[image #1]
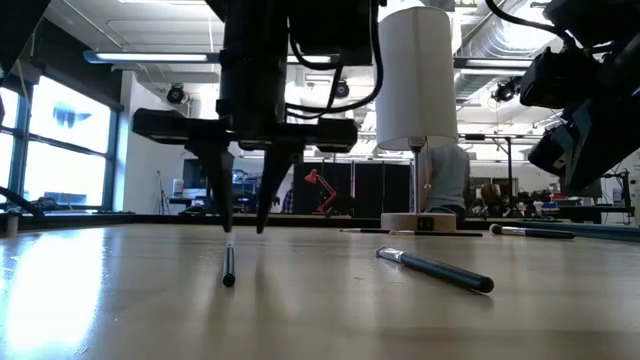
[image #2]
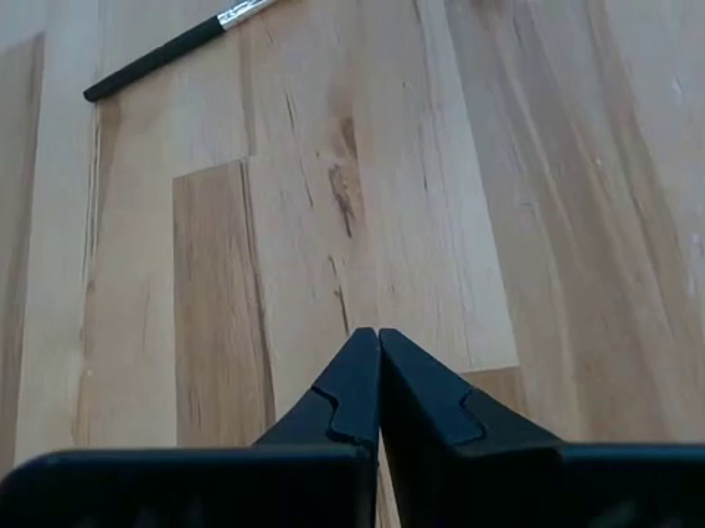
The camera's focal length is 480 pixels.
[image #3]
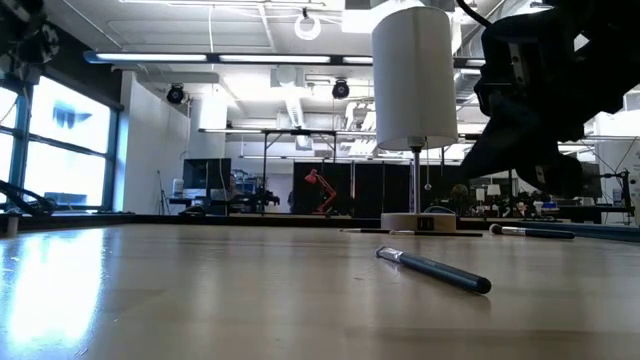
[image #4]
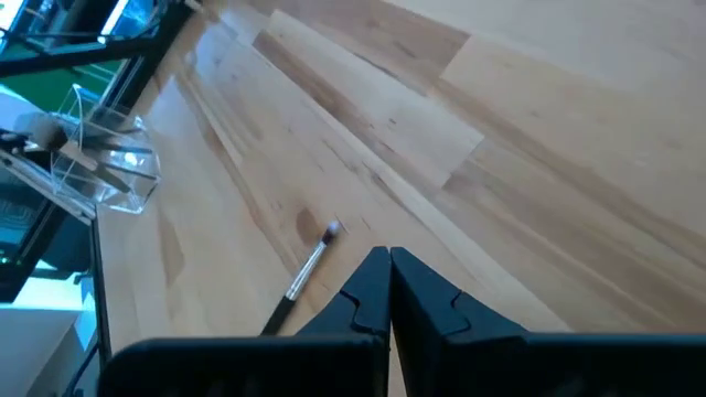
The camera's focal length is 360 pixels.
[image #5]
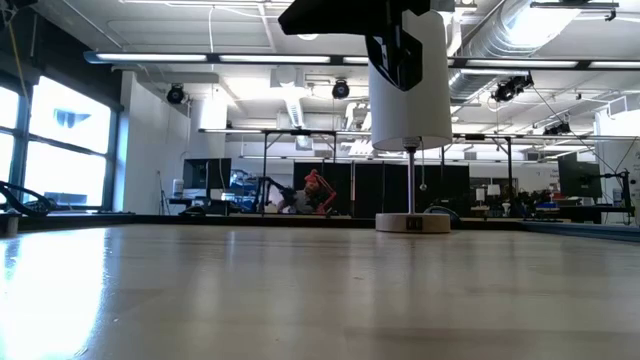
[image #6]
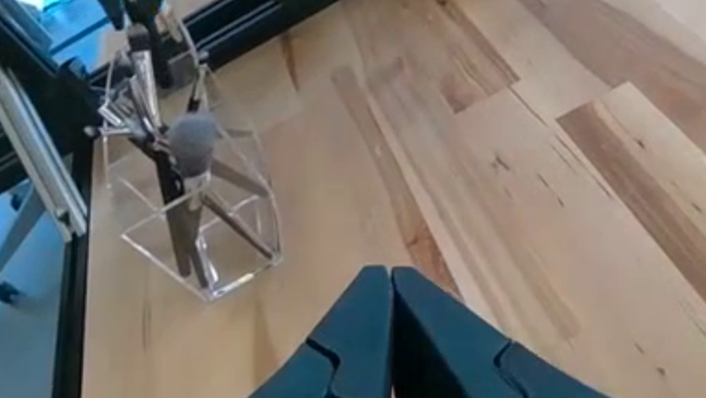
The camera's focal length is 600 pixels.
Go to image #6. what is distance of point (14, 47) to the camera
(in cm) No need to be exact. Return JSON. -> {"estimate_cm": 43}
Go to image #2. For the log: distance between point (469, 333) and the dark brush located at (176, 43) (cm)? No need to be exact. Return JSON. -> {"estimate_cm": 19}
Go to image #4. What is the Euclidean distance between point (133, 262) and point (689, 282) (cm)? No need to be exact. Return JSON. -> {"estimate_cm": 44}
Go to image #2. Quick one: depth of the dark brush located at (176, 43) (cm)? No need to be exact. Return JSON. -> {"estimate_cm": 23}
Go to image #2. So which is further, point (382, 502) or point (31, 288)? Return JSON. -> {"estimate": "point (31, 288)"}
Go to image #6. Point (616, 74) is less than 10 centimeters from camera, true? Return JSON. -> {"estimate": false}
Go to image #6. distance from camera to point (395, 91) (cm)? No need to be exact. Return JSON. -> {"estimate_cm": 39}
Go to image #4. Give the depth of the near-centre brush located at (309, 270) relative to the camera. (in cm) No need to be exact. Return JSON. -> {"estimate_cm": 22}
